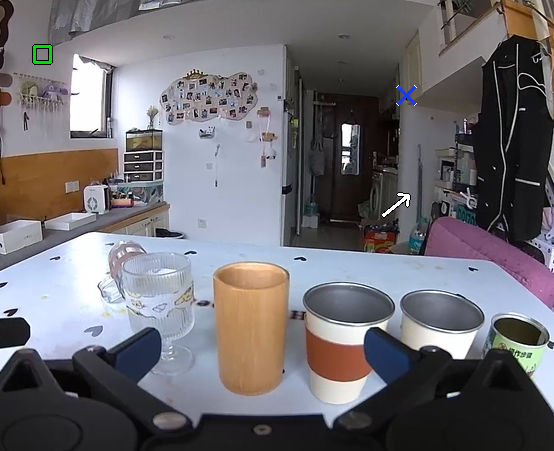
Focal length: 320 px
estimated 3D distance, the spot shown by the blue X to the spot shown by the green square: 2.90 meters
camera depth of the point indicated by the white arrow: 2.47 meters
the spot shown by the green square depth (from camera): 1.63 meters
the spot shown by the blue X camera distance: 2.29 meters
